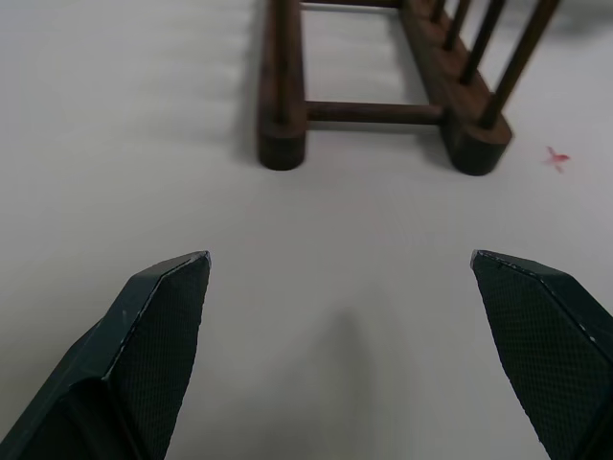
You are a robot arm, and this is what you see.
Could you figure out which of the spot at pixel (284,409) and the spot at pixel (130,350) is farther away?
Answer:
It's the spot at pixel (284,409).
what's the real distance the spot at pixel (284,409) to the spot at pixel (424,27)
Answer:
I'd say 0.235m.
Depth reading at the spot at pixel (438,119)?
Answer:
Approximately 0.191m.
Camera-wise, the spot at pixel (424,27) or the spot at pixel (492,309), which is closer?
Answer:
The spot at pixel (492,309) sits closer.
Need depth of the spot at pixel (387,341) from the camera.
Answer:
It's roughly 0.119m from the lens.
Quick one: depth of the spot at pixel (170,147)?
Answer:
About 0.170m.
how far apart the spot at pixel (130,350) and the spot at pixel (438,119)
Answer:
Roughly 0.179m.
